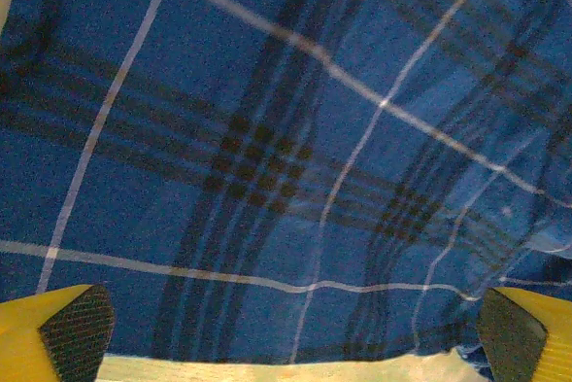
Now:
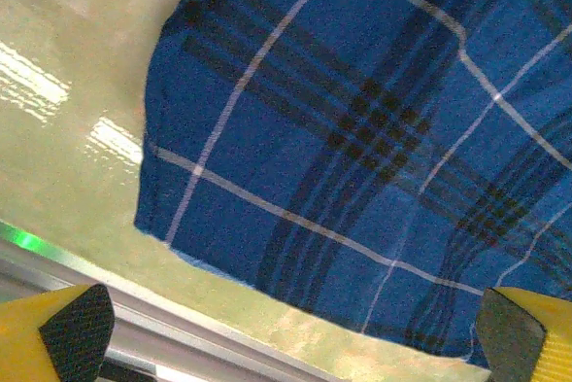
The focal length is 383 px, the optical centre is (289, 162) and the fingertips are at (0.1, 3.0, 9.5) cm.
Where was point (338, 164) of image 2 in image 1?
[222, 208]
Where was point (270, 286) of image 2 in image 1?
[170, 350]
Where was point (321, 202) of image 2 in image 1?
[213, 249]
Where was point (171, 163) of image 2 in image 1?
[14, 254]
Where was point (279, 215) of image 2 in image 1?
[166, 273]
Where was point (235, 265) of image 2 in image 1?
[123, 340]
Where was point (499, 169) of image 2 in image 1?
[404, 171]
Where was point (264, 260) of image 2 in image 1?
[158, 324]
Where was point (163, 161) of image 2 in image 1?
[4, 254]
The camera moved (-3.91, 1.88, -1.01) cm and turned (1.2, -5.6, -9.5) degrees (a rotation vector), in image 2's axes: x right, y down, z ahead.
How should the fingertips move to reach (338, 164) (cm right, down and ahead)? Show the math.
Same point in image 1: (222, 208)
Lens distortion: small
Without the rotation = (222, 208) rotated by (-1.2, 5.6, 9.5) degrees = (253, 207)
Shift in x = 253 - 338 = -85 px
Pixels from centre = 253 - 289 = -36 px
Depth = (focal length * move right - pixels from centre * move ahead) / shift = (383 * (-3.91) - (-36) * (-1.01)) / (-85) = (-1497.53 - 36.36) / (-85) = -1533.89 / (-85) = 18.0 cm
Right of the camera = (x - centre x) * depth / focal length = (338 - 289) * 18.0 / 383 = 2.3 cm
Down from the camera = (y - centre y) * depth / focal length = (164 - 162) * 18.0 / 383 = 0.1 cm
Offset = (right, down, depth) - fingertips = (2.3, 0.1, 18.0) - (0.1, 3.0, 9.5) = (2.2, -2.9, 8.5) cm
Would closing now pinch that exact spot? no
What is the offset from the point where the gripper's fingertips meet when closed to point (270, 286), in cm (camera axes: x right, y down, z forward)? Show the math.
Same point in image 1: (170, 350)
Lens distortion: small
Without the rotation = (170, 350) rotated by (-1.2, 5.6, 9.5) degrees = (180, 336)
Shift in x = 180 - 270 = -90 px
Pixels from centre = 180 - 289 = -109 px
Depth = (focal length * move right - pixels from centre * move ahead) / shift = (383 * (-3.91) - (-109) * (-1.01)) / (-90) = (-1497.53 - 110.09) / (-90) = -1607.62 / (-90) = 17.9 cm
Right of the camera = (x - centre x) * depth / focal length = (270 - 289) * 17.9 / 383 = -0.9 cm
Down from the camera = (y - centre y) * depth / focal length = (286 - 162) * 17.9 / 383 = 5.8 cm
Offset = (right, down, depth) - fingertips = (-0.9, 5.8, 17.9) - (0.1, 3.0, 9.5) = (-1.0, 2.8, 8.4) cm
Would closing now pinch that exact spot? no
